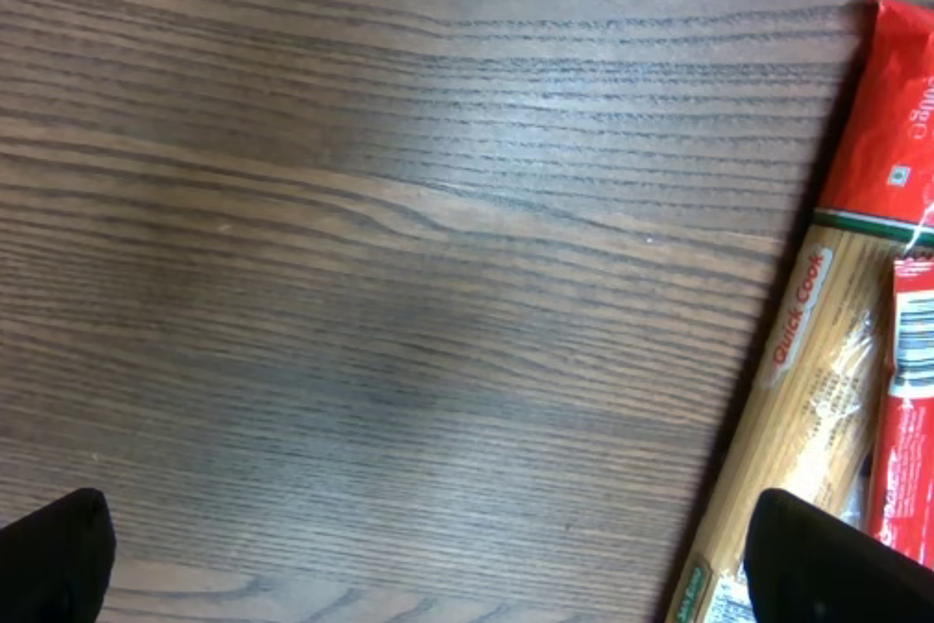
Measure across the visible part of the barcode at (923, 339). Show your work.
Real size: about 3.3 cm
Opposite edges: (919, 399), (927, 290)
Size in pixels = sqrt((927 - 919)^2 + (399 - 290)^2) = 109 px
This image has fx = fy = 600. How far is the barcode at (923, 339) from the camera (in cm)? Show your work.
Distance from the camera = focal length * real size / size in pixels = 600 * 3.3 / 109 = 18.2 cm
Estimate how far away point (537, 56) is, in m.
0.19
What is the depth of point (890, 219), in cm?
18.1
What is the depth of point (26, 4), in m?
0.18
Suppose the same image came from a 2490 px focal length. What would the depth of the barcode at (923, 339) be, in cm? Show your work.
Distance from the camera = focal length * real size / size in pixels = 2490 * 3.3 / 109 = 75.4 cm
